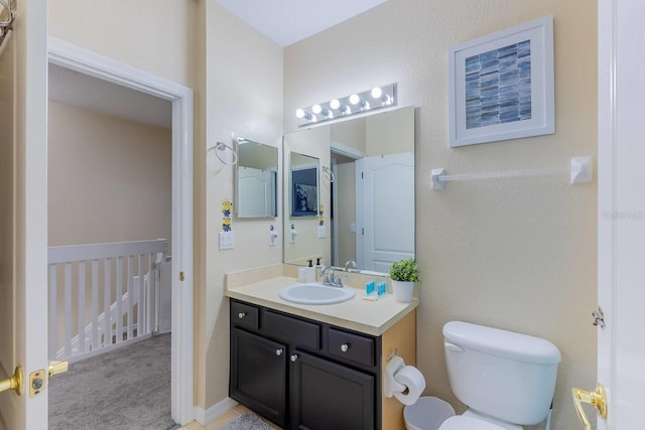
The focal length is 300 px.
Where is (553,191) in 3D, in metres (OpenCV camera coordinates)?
(1.11, -0.11, 1.42)

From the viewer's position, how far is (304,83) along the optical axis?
92.0 inches

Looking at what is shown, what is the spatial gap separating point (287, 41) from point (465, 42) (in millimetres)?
1376

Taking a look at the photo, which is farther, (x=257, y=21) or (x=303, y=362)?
(x=257, y=21)

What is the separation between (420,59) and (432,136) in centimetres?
48

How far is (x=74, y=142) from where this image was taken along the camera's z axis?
318cm

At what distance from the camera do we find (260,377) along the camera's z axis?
72.3 inches

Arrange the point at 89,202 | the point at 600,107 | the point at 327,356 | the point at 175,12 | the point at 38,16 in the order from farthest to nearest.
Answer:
the point at 89,202, the point at 175,12, the point at 327,356, the point at 600,107, the point at 38,16

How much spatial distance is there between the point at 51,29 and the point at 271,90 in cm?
131

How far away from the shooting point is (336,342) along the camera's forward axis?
1503mm

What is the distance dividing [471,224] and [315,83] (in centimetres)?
151

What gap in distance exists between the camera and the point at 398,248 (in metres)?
1.88

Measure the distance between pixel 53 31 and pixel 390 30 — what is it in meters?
1.79

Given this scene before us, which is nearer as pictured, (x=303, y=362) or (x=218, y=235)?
(x=303, y=362)

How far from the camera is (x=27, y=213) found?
2.02 feet

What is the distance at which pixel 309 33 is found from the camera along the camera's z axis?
2271 millimetres

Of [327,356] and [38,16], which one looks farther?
[327,356]

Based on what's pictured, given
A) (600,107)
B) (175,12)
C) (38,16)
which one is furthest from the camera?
(175,12)

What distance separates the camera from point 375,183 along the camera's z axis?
78.4 inches

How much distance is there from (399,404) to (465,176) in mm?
1268

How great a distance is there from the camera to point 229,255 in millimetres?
2021

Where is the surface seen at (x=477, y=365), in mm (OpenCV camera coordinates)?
(731, 710, 1403)

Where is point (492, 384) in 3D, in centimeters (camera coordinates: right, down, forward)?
(78, 78, 136)
